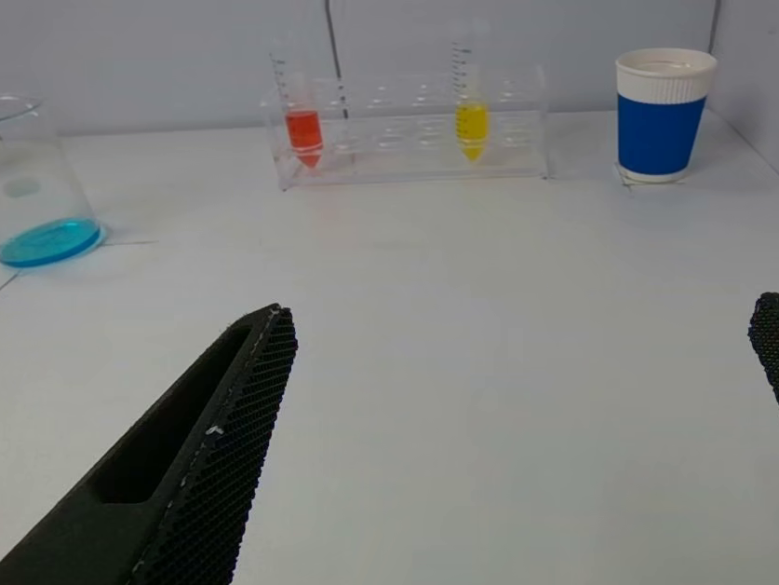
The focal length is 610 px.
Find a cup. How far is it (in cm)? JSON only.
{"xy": [664, 75], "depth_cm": 44.3}
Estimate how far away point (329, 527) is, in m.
0.255
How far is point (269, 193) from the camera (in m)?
0.527
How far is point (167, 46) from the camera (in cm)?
62.9
